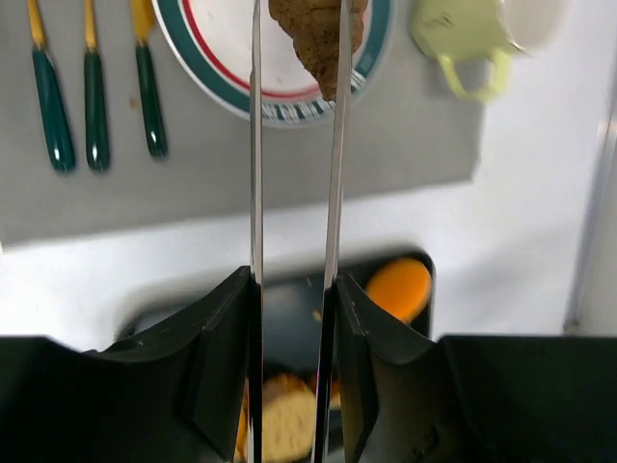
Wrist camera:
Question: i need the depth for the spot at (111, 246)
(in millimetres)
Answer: 306

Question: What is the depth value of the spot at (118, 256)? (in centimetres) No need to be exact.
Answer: 31

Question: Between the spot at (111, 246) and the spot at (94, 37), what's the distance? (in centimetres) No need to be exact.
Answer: 15

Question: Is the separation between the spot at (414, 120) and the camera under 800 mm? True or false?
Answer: true

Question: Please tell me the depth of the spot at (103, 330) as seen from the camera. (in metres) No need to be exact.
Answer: 0.32

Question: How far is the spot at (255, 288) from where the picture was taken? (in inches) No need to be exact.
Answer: 6

